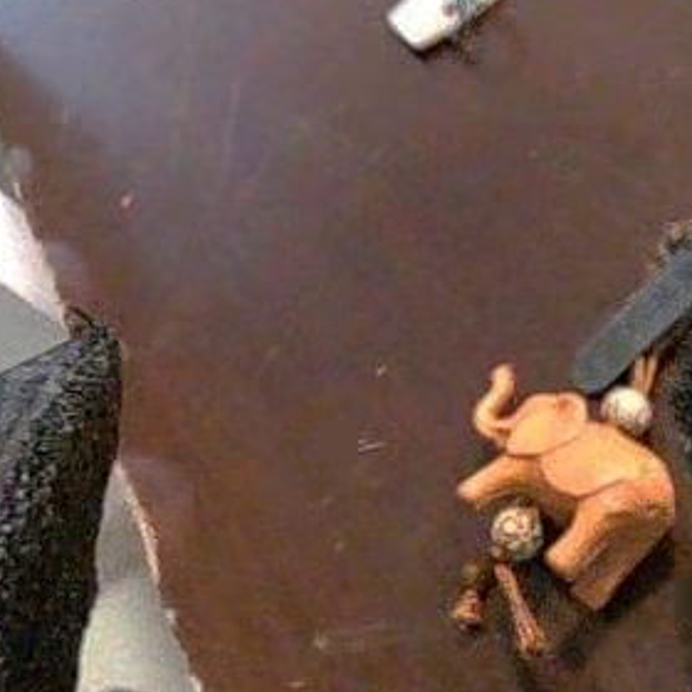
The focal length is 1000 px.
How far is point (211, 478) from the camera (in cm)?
18.3
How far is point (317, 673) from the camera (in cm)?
14.9
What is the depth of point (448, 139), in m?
0.20
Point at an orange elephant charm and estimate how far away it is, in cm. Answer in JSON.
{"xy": [591, 478], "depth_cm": 13.6}
